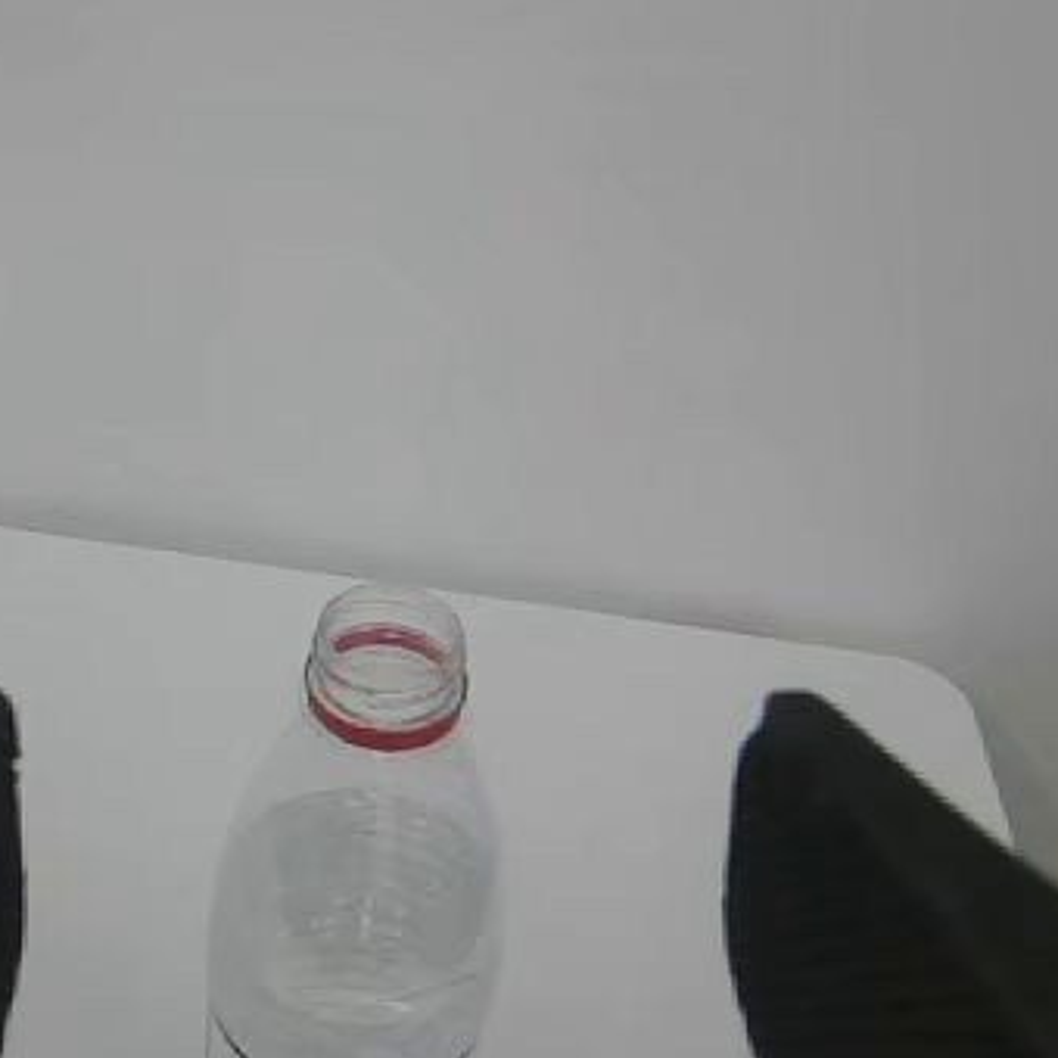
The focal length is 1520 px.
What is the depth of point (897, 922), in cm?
8.9
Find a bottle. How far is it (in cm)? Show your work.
Position in the image: (359, 875)
Endpoints: (214, 907), (497, 917)
Span in the image = sqrt((497 - 214)**2 + (917 - 907)**2) = 283 px
Real span ~ 5.9 cm
Distance from the camera = focal length * real span / span in the image = 1520 * 5.9 / 283 = 31.7 cm
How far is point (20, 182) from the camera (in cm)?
57.4
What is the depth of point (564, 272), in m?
0.56
